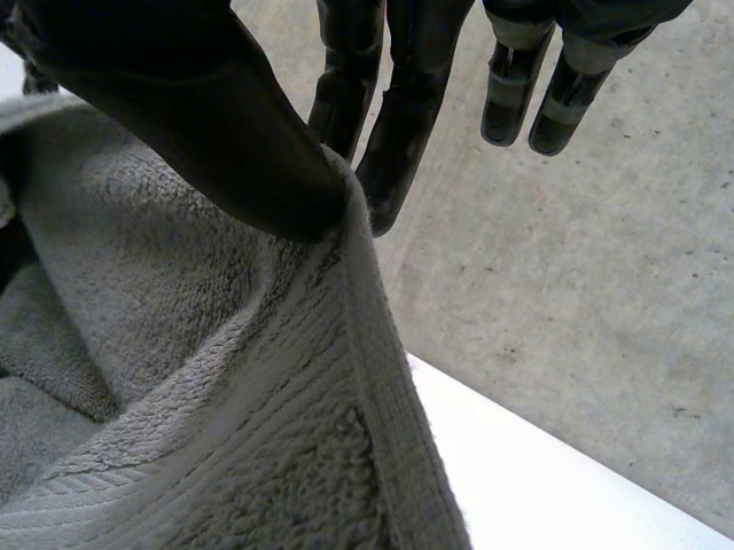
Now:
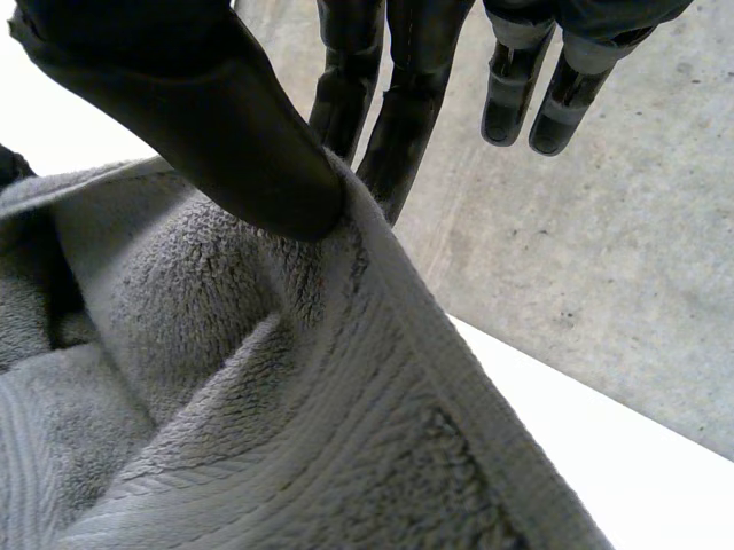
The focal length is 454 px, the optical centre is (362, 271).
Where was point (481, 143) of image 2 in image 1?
[433, 180]
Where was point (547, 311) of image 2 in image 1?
[491, 346]
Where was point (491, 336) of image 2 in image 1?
[438, 369]
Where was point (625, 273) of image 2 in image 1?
[564, 312]
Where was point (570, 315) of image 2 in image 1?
[512, 351]
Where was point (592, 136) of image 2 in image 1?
[535, 181]
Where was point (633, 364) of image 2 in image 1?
[570, 401]
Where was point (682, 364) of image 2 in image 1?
[615, 402]
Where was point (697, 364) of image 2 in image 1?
[628, 402]
